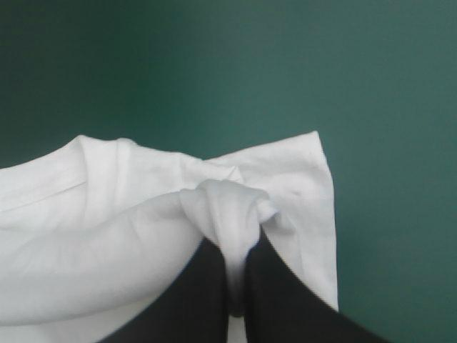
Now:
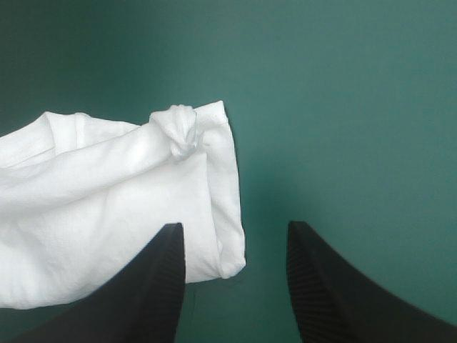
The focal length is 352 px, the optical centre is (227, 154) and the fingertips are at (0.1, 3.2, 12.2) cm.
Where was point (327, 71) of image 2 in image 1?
out of view
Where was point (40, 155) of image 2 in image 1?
[66, 191]
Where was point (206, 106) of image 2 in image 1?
[295, 139]
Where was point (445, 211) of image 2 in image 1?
out of view
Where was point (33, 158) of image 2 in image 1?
[57, 195]
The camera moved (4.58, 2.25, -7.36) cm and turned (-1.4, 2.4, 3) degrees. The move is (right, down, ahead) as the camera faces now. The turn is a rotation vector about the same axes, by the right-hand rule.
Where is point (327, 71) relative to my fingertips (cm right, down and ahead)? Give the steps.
Same point in image 1: out of view, so can't triangulate
Depth ~ 27.0 cm
Right of the camera = (x - centre x) * depth / focal length = (327 - 227) * 27.0 / 352 = 7.7 cm
Down from the camera = (y - centre y) * depth / focal length = (71 - 154) * 27.0 / 352 = -6.4 cm
From the fingertips = (right, down, depth) - fingertips = (7.7, -6.4, 27.0) - (0.1, 3.2, 12.2) = (7.6, -9.6, 14.8) cm
Would the fingertips close on that exact spot? no
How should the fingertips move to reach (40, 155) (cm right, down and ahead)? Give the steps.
Same point in image 1: (66, 191)
Lens distortion: small
Without the rotation = (66, 191) rotated by (1.4, -2.4, -3) degrees = (50, 192)
Parallax in y = 192 - 155 = 37 px
Pixels from centre = 192 - 154 = 38 px
Depth = (focal length * move down - pixels from centre * move ahead) / parallax = (352 * 2.25 - 38 * (-7.36)) / 37 = (792 - (-279.68)) / 37 = 1071.68 / 37 = 29.0 cm
Right of the camera ~ -15.3 cm
Down from the camera ~ 0.0 cm
From the fingertips = (right, down, depth) - fingertips = (-15.3, 0.0, 29.0) - (0.1, 3.2, 12.2) = (-15.4, -3.2, 16.8) cm
Would the fingertips close on that exact spot? no
